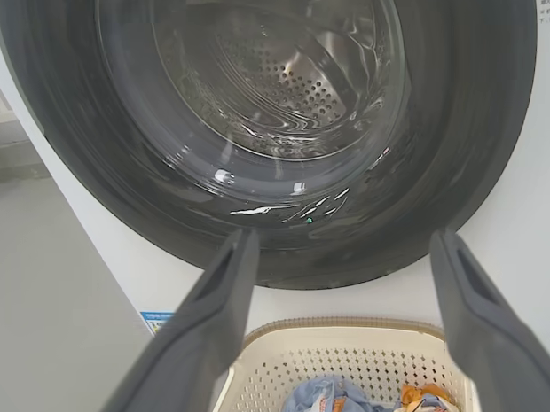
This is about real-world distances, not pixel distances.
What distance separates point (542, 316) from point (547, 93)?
10.96 inches

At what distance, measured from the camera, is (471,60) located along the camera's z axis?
1.006 feet

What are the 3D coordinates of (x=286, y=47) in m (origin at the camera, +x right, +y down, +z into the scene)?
(0.012, -0.160, 0.439)

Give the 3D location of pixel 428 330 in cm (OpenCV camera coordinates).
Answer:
(18.2, 14.9, 50.0)

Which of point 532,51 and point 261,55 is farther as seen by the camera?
point 261,55

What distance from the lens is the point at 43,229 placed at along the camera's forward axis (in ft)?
4.525

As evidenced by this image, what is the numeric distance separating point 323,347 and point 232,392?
5.02 inches

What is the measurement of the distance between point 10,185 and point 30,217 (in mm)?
432

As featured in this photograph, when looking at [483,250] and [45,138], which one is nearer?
[483,250]

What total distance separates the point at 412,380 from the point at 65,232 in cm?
110.8

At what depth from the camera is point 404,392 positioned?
531mm

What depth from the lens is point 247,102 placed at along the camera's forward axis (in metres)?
0.489

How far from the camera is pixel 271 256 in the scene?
0.489 metres

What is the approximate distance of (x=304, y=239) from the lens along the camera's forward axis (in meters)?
0.467

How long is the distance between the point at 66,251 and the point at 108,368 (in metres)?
0.520

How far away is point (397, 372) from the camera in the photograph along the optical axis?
552 mm

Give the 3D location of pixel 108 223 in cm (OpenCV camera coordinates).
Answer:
(-21.3, 2.3, 59.2)

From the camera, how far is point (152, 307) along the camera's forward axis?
2.211ft

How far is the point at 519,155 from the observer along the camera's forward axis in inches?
14.94

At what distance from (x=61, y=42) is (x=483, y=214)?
453mm

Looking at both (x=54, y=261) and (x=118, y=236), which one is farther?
(x=54, y=261)

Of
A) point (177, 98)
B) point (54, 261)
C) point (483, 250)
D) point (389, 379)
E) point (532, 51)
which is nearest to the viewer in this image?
point (532, 51)

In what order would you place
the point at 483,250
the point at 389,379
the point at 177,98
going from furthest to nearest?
the point at 389,379
the point at 177,98
the point at 483,250
